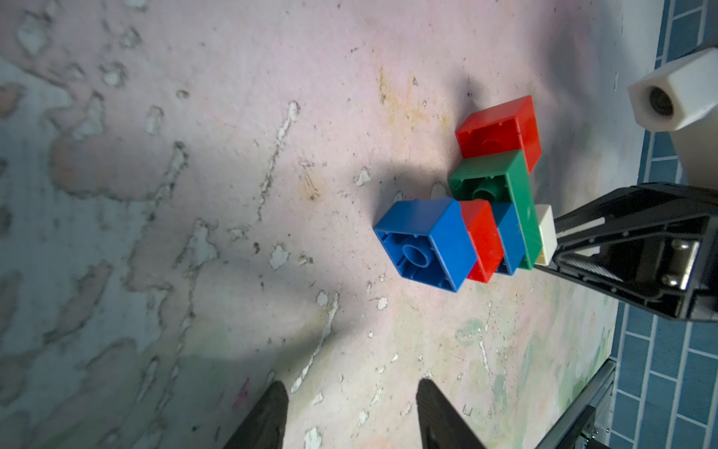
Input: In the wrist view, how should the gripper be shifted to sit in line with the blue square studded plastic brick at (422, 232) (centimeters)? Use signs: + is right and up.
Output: (2.7, 4.7)
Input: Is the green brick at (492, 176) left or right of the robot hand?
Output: right
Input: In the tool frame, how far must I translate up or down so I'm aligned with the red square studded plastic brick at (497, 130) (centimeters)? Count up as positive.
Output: 7.7
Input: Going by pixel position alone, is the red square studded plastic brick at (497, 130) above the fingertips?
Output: Yes.
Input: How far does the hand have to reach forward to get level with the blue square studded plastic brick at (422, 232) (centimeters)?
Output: 2.4
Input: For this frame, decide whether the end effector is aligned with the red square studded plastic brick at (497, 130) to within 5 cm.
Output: No.
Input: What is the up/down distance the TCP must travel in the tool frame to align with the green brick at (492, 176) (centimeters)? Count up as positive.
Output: 5.8
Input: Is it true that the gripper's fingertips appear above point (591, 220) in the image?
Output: No.
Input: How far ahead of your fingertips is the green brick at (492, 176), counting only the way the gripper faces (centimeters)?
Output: 6.1
